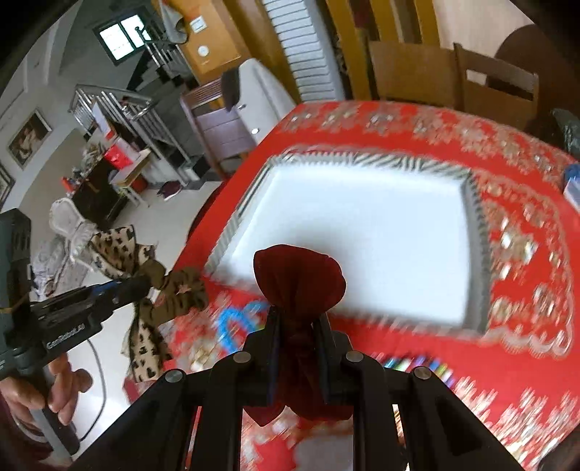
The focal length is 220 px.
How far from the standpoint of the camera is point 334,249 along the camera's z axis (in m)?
0.263

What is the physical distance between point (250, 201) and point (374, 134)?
0.272 metres

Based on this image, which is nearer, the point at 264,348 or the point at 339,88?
the point at 264,348

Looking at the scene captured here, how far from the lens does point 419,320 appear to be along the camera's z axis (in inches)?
7.54

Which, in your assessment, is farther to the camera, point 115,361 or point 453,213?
point 115,361

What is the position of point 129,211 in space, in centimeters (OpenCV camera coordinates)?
(-219.3, -61.5, 238.2)

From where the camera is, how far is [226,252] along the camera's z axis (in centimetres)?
29.2

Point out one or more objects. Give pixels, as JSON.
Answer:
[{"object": "dark red velvet bow", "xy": [299, 279]}, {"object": "blue bead bracelet", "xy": [231, 322]}]

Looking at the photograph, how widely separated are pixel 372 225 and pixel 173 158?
2276mm

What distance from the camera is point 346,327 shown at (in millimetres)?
215

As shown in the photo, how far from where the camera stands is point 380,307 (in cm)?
21.2

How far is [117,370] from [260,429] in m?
1.610

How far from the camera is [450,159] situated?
0.916 ft

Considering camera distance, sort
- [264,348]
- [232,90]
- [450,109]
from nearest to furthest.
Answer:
[264,348], [450,109], [232,90]

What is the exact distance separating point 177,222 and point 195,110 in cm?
120.1

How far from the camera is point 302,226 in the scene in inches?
11.59

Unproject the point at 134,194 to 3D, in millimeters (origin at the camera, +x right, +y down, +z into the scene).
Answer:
(-1854, -739, 2066)

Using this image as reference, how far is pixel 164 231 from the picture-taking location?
5.841 ft
